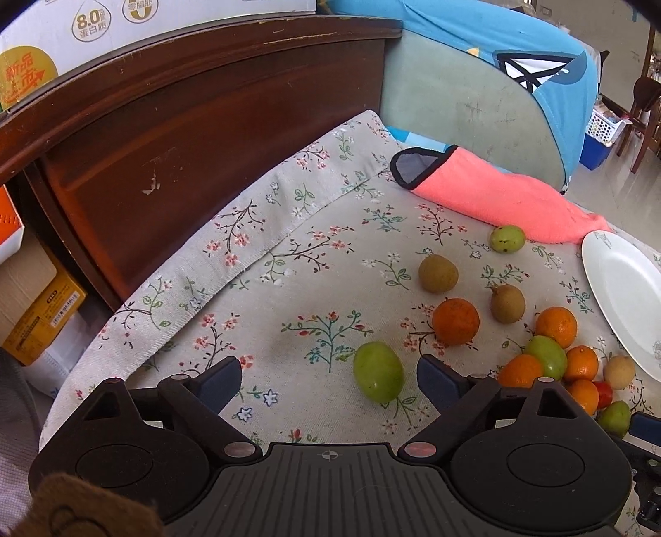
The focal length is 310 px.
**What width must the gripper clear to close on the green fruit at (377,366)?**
2.7 centimetres

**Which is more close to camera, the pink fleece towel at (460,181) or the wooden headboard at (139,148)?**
The wooden headboard

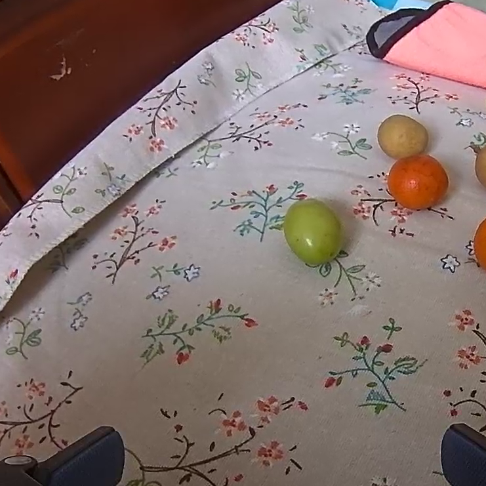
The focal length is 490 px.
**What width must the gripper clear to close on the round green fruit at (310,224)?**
2.6 centimetres

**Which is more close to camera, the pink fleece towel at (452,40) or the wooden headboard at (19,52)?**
The wooden headboard

